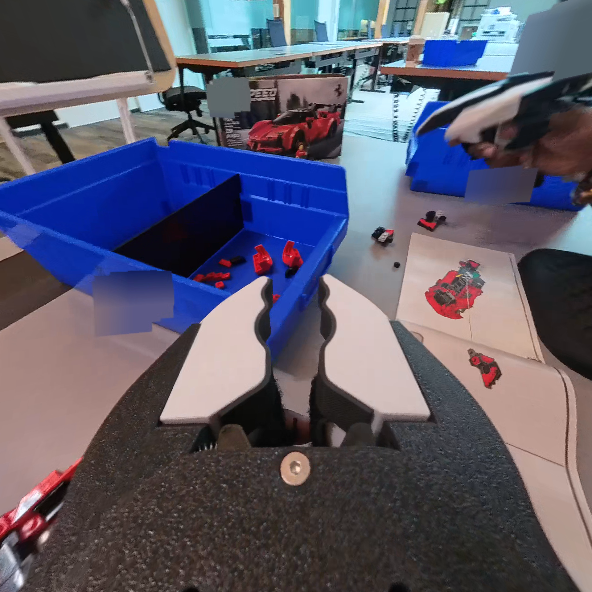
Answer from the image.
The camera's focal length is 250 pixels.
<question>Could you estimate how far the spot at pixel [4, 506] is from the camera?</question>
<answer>15.1 centimeters</answer>
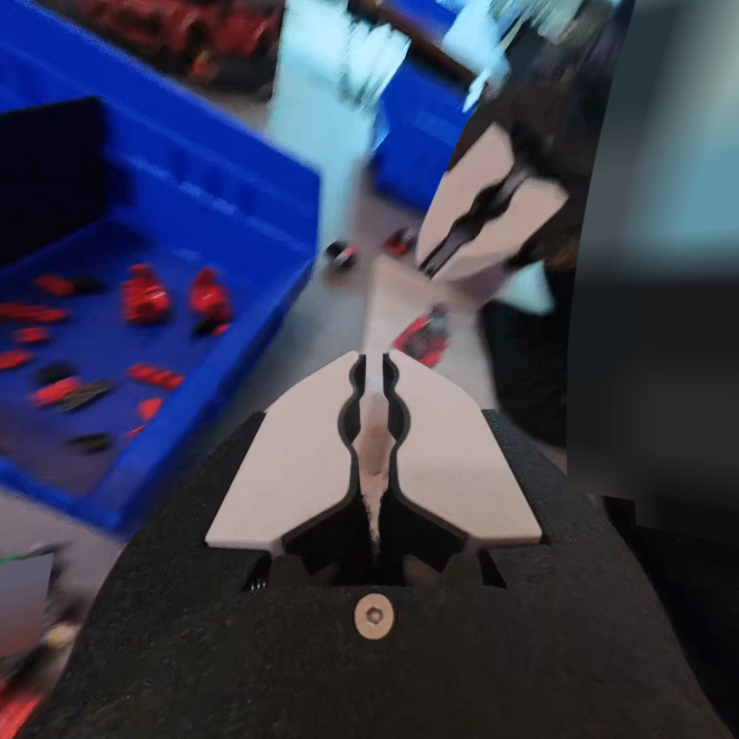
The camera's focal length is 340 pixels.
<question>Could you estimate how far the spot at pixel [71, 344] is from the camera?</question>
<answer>19.3 centimeters</answer>
